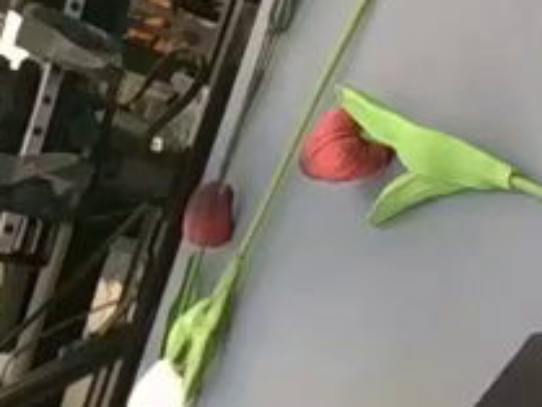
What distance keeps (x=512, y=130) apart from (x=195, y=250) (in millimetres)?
355

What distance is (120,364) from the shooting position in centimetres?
71.2

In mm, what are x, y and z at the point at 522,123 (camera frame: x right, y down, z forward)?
(84, -27, 273)

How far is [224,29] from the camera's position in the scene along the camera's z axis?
2.335 feet

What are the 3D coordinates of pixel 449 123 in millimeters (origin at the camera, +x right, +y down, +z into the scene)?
(69, -31, 321)

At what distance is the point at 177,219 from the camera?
2.253ft

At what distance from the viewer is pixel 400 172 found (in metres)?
0.35

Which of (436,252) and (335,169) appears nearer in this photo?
(436,252)

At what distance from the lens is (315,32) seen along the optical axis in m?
0.51

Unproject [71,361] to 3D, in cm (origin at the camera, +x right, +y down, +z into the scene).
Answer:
(-15.5, 12.9, 73.9)

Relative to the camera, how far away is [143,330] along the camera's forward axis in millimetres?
688

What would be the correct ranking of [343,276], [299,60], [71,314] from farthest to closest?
1. [71,314]
2. [299,60]
3. [343,276]

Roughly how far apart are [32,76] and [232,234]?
0.487 feet

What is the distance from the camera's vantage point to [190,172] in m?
0.69

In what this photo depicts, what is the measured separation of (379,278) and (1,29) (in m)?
0.32

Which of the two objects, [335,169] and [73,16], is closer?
[335,169]

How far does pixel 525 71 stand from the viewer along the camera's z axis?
0.28m

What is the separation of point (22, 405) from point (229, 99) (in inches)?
12.36

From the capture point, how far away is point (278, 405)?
0.40 m

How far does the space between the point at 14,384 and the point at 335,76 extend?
0.42 m

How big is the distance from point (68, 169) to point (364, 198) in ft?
0.86

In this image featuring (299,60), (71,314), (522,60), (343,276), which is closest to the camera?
(522,60)
